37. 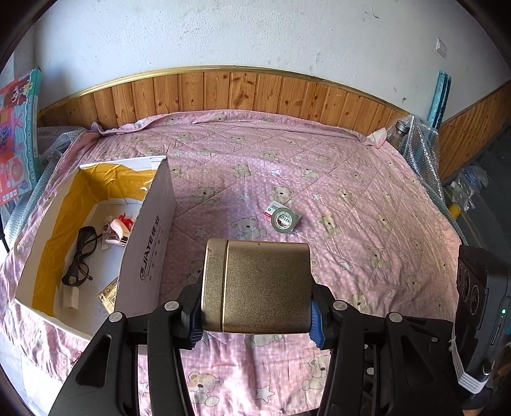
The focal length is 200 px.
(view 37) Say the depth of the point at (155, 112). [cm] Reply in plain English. The point at (155, 112) appears at a camera distance of 59.4 centimetres.
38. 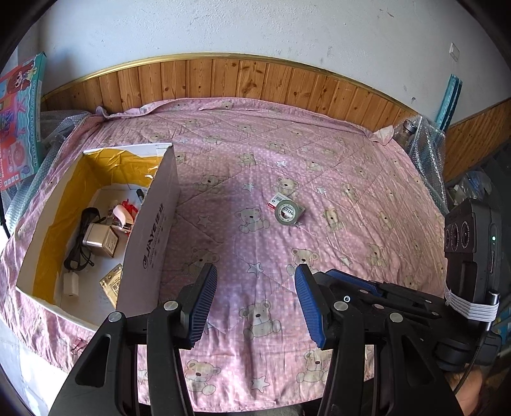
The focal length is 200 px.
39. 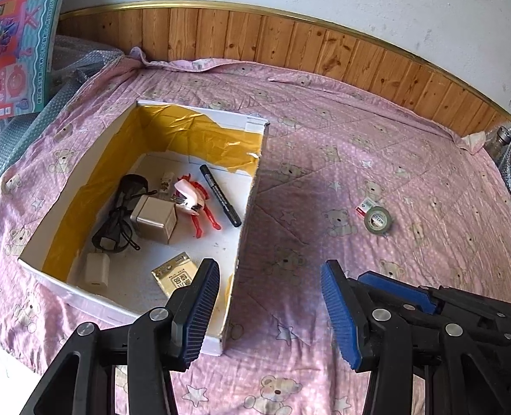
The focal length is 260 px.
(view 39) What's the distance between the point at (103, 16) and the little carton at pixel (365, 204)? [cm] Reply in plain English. In the real scene, the point at (103, 16) and the little carton at pixel (365, 204) are separated by 93.5 centimetres, point to point.
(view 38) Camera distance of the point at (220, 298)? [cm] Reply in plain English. Judging by eye, the point at (220, 298) is 28.1 centimetres from the camera.
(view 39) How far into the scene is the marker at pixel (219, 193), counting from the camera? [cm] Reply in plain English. The z-distance from the camera to the marker at pixel (219, 193) is 40.8 centimetres.
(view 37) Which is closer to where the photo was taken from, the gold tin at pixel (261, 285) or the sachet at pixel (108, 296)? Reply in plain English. Measured from the camera, the closer of the gold tin at pixel (261, 285) and the sachet at pixel (108, 296) is the gold tin.
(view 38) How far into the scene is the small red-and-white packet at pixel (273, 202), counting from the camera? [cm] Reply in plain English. The small red-and-white packet at pixel (273, 202) has a depth from the camera of 39.6 centimetres.
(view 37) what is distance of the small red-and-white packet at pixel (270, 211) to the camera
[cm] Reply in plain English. The small red-and-white packet at pixel (270, 211) has a depth from the camera of 39.5 centimetres.
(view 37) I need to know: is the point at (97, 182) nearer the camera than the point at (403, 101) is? yes
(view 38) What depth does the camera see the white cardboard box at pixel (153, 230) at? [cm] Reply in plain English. Measured from the camera, the white cardboard box at pixel (153, 230) is 25.3 centimetres away.
